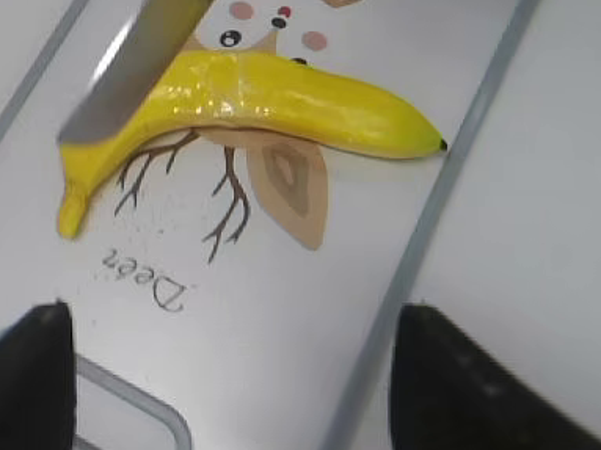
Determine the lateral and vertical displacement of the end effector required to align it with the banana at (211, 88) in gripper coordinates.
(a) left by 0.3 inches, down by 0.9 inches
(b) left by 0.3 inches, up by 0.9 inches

(a)

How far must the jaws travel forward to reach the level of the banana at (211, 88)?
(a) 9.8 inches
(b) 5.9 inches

(a)

